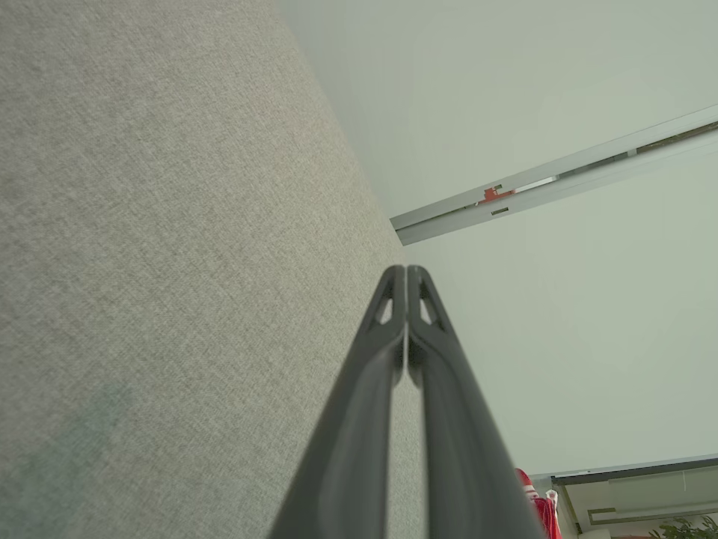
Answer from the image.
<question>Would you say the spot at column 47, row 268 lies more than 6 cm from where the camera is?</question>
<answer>Yes</answer>
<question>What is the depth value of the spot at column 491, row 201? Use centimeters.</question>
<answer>The depth is 71.7 cm.</answer>
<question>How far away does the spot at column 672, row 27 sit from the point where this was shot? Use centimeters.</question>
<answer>47.9 cm, roughly.</answer>
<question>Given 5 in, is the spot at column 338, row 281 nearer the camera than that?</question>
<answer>No</answer>
